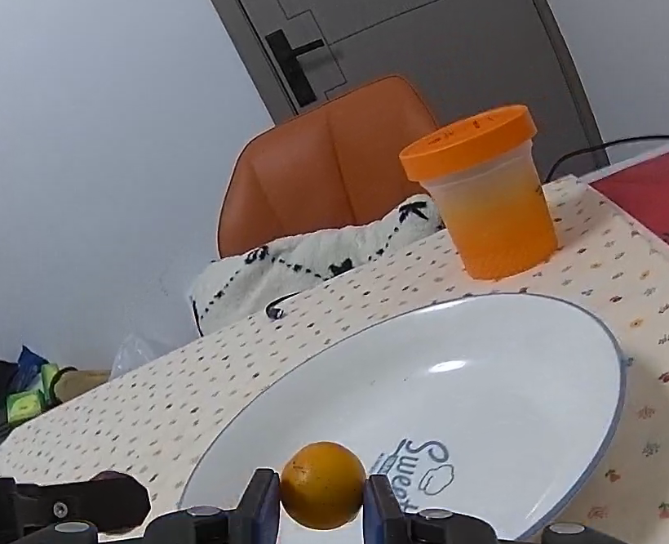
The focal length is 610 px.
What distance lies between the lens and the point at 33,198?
1.808m

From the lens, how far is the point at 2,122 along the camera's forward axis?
1.734 metres

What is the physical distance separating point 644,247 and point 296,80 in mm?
1479

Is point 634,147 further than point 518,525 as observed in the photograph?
Yes

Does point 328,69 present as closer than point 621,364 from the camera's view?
No

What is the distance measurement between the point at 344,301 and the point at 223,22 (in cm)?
138.6

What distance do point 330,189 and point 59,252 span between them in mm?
1203

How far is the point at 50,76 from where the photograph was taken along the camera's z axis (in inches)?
66.78

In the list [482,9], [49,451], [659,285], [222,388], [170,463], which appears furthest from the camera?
[482,9]

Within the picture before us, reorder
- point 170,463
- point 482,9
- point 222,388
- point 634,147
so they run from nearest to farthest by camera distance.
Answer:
point 170,463, point 222,388, point 634,147, point 482,9

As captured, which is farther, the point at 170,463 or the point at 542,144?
the point at 542,144

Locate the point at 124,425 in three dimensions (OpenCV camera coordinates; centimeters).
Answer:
(-18.8, 13.3, 51.0)

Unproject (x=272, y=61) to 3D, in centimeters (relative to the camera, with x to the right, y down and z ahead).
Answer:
(-17.4, -60.8, 168.3)

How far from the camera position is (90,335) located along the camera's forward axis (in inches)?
76.36

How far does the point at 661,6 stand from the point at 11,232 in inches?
76.73

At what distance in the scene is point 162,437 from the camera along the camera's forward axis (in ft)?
1.455

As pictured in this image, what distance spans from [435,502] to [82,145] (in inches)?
70.85

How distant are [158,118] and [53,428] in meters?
1.322

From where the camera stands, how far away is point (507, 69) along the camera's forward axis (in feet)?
5.484

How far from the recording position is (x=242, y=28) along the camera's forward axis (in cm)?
165.2

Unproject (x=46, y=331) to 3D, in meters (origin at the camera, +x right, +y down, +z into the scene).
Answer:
(-0.994, 0.186, 1.941)

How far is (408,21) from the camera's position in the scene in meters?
1.640

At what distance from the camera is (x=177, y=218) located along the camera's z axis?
1.828 m
